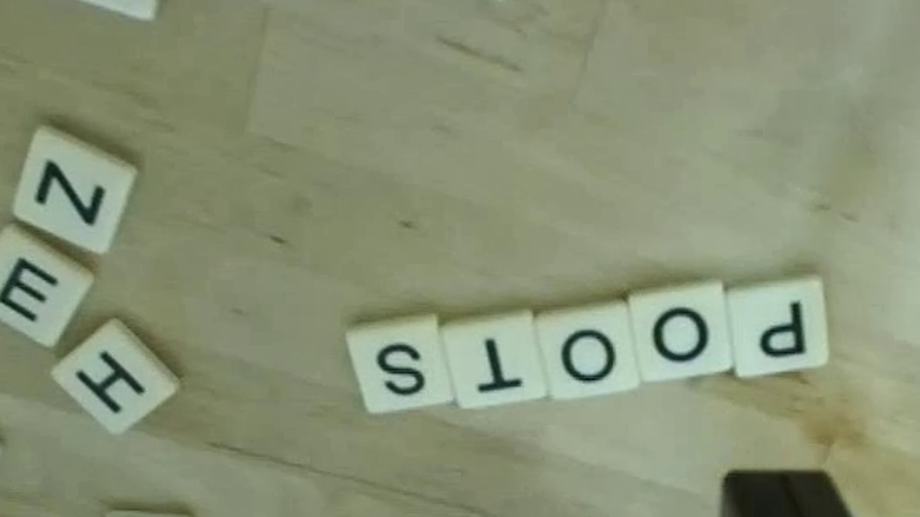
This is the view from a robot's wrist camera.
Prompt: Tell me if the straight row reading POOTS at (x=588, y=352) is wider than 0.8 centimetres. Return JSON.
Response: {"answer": true}

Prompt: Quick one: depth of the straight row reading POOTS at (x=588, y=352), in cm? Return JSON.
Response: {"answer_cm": 24.2}

